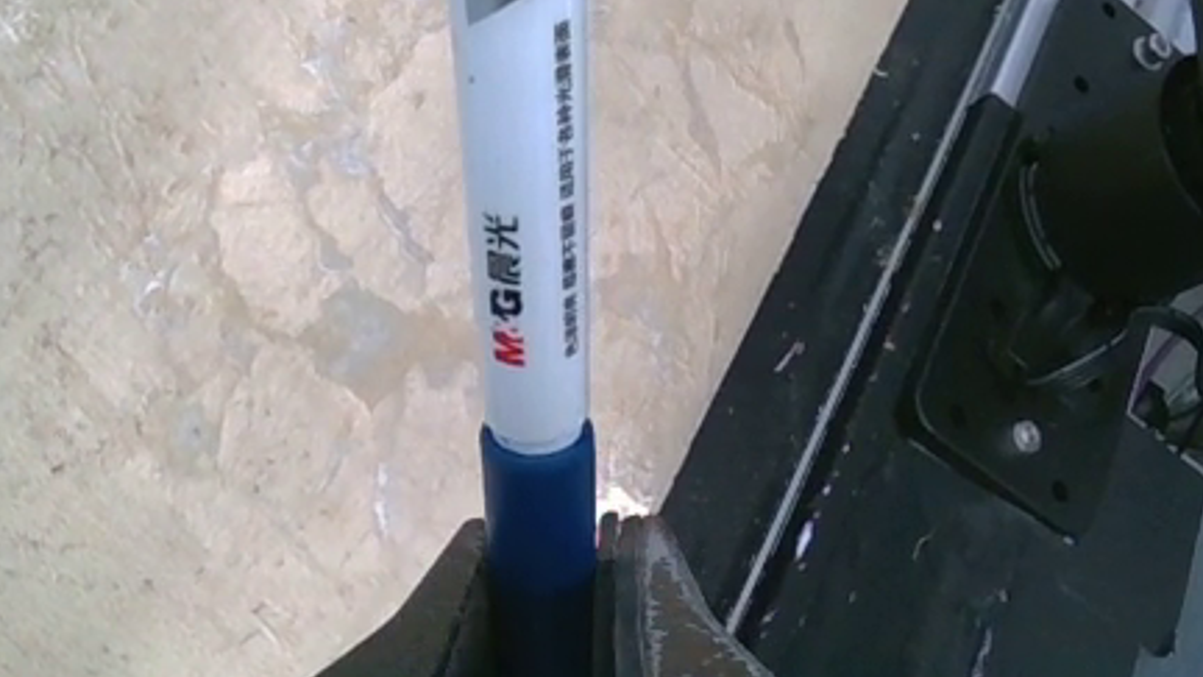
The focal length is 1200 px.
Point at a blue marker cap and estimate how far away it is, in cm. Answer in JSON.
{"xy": [541, 483], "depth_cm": 11.5}
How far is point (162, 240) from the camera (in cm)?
26.9
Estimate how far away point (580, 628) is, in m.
0.128
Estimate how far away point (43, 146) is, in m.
0.263
